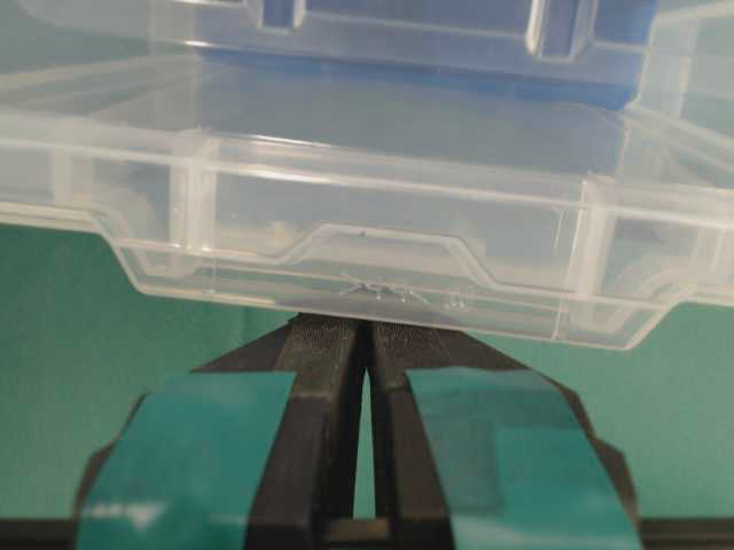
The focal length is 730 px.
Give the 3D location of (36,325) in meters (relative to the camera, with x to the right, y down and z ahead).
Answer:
(-0.133, 0.023, 0.304)

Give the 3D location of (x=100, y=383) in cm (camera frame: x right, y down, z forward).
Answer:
(-10.8, 4.8, 30.9)

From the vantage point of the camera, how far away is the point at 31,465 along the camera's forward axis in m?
0.32

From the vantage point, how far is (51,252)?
0.29 meters

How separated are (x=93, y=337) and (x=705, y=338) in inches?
9.77

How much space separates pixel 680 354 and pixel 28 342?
0.879 feet

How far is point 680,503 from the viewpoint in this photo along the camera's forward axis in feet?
1.00

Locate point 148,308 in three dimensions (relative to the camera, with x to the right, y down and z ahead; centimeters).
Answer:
(-8.4, 1.6, 29.9)

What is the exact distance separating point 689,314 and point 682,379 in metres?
0.03

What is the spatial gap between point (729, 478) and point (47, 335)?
291 millimetres

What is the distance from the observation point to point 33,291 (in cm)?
30.0

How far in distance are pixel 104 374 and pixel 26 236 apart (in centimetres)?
6.5

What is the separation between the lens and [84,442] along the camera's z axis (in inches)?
12.49

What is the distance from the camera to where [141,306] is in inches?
11.77

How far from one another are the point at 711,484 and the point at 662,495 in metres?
0.02

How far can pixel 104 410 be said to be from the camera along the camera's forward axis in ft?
1.02

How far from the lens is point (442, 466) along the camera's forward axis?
2.80 inches

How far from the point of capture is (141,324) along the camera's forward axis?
0.30 m
